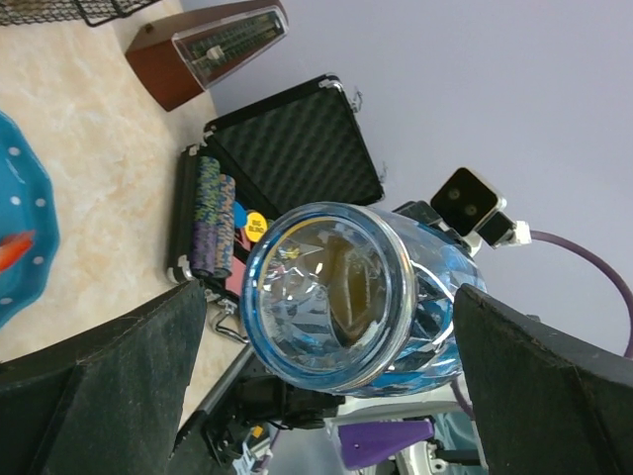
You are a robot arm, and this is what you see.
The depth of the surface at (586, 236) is 74.2cm.
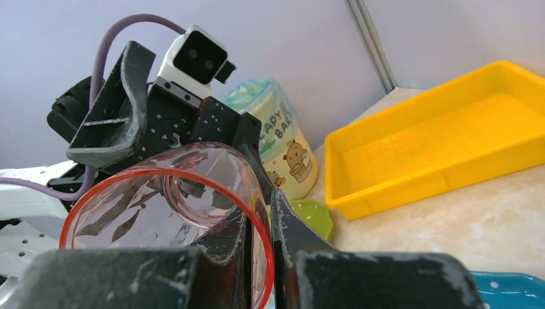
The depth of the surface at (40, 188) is 30.3cm.
